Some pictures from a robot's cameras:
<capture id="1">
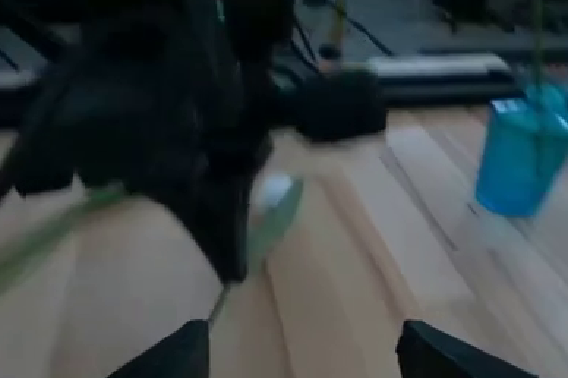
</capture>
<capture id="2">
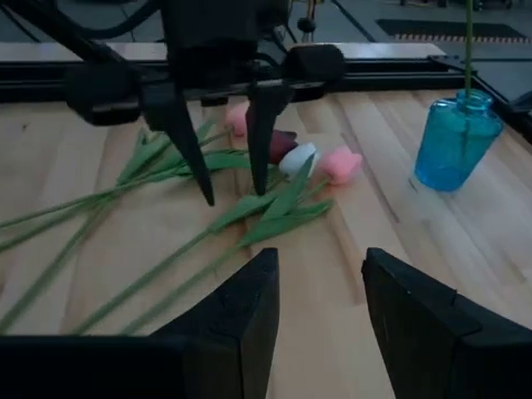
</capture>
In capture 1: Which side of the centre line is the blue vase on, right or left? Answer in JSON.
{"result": "right"}
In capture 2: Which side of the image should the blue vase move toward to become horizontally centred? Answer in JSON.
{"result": "left"}
